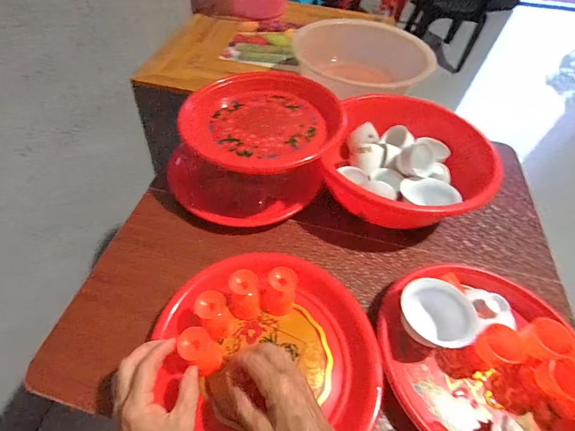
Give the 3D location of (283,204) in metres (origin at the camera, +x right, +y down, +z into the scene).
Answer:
(-0.009, -0.017, 0.536)

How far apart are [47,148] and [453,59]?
219.6 cm

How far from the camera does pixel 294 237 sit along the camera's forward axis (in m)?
0.519

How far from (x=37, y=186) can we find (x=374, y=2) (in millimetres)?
1923

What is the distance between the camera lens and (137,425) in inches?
10.60

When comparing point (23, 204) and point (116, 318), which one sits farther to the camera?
point (23, 204)

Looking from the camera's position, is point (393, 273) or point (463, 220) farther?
point (463, 220)

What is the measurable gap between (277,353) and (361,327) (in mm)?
124

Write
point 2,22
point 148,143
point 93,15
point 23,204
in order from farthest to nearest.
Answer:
point 148,143 → point 93,15 → point 23,204 → point 2,22

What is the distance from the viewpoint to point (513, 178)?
2.068 feet

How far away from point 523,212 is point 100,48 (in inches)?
34.86

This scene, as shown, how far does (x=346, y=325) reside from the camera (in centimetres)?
41.7

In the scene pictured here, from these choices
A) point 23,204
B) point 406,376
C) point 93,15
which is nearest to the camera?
point 406,376

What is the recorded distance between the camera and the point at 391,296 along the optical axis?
42.9 cm

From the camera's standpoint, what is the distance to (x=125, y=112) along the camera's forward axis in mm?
821

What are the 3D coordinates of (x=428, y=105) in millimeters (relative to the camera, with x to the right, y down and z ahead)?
(239, -189, 587)

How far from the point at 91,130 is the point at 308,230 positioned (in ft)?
1.829

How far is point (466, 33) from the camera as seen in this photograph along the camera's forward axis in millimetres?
1922

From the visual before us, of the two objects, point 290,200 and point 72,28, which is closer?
point 290,200

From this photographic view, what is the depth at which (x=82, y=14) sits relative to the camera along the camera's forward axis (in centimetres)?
61.5

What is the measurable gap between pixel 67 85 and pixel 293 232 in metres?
0.543

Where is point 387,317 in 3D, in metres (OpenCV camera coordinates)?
(0.121, 0.126, 0.416)

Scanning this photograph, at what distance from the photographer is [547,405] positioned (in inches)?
15.42
